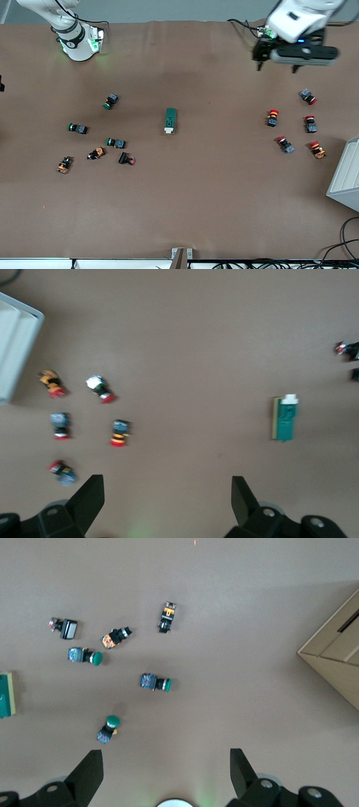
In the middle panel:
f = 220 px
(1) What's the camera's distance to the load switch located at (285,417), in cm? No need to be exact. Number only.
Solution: 60
